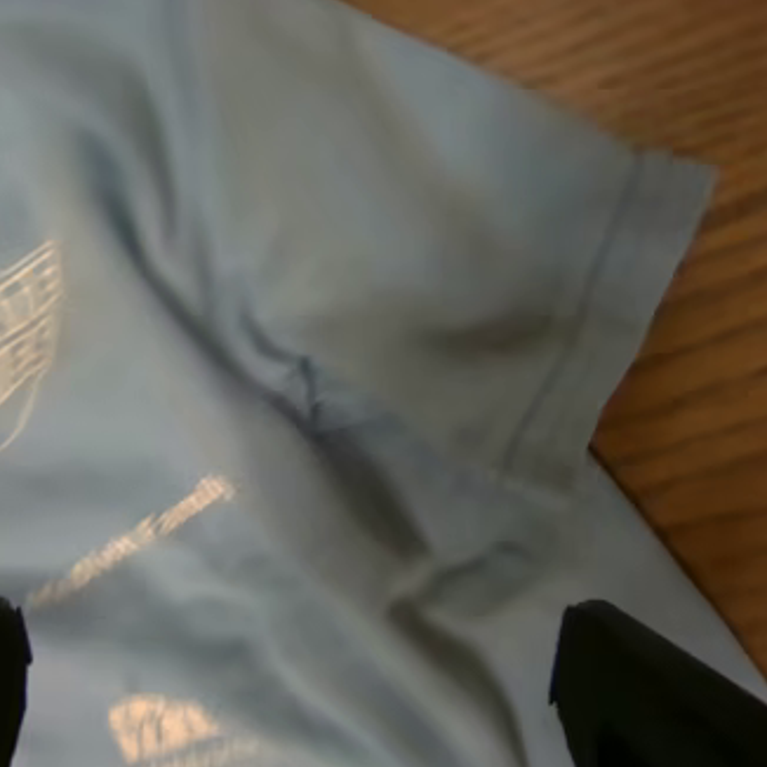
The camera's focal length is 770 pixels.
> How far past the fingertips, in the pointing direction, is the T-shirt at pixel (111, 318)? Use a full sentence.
Along the gripper's pointing direction, the T-shirt at pixel (111, 318) lies ahead of the fingertips by 13.2 cm.
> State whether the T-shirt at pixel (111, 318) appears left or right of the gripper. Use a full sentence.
The T-shirt at pixel (111, 318) is positioned to the gripper's left.
